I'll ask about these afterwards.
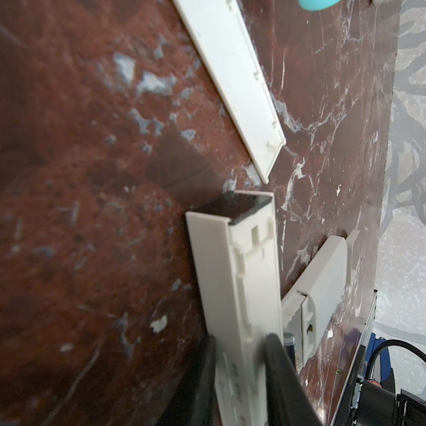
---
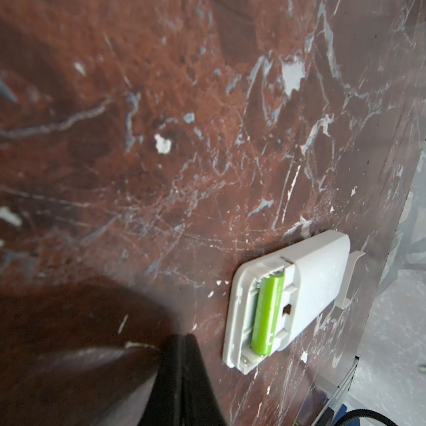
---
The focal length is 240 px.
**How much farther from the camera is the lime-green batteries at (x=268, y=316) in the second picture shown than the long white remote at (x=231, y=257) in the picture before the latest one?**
3.7 cm

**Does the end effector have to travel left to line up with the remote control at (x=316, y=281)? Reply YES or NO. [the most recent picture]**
NO

